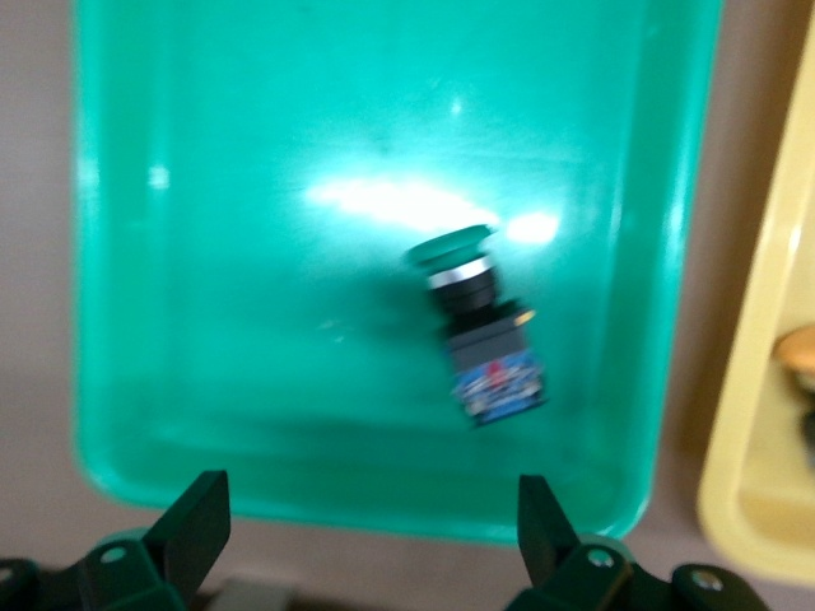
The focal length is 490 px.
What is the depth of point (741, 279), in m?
0.216
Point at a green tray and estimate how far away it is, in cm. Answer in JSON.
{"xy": [255, 255], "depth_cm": 22.6}
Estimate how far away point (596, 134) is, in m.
0.212
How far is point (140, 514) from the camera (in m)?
0.246
